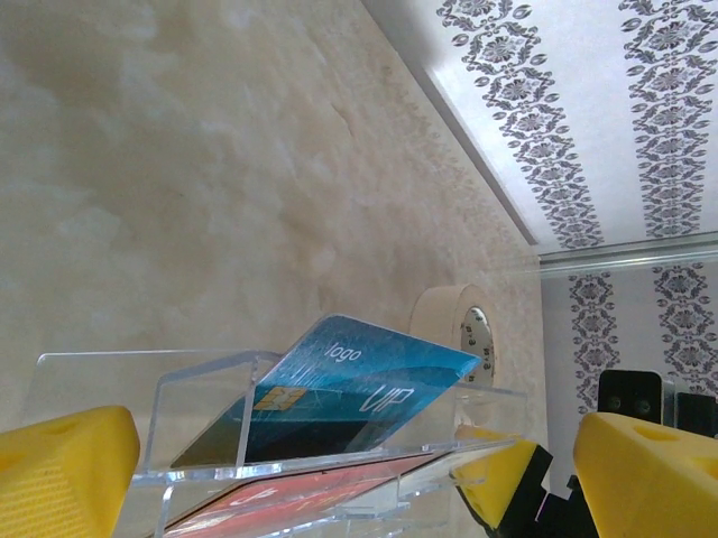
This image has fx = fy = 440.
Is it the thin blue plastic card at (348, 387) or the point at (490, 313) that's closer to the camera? thin blue plastic card at (348, 387)
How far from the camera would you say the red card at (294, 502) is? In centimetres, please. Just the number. 12.3
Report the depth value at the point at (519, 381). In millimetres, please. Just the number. 591
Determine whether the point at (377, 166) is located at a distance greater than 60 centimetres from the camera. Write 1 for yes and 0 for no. 0
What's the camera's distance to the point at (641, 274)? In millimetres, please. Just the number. 761
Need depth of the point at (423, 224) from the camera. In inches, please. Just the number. 15.4
